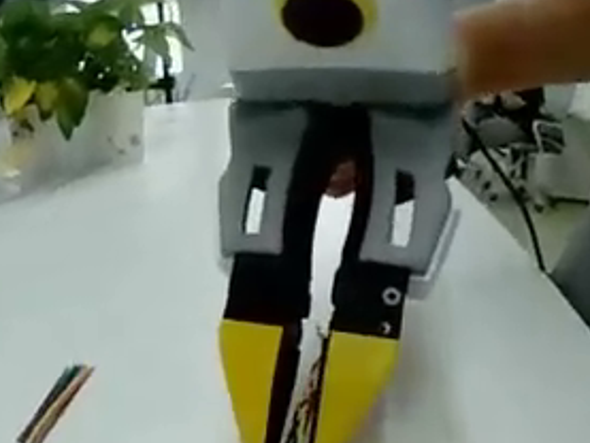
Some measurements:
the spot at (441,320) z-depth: 237 mm.
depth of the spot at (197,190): 492 mm.
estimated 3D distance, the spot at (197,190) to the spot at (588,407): 426 mm.
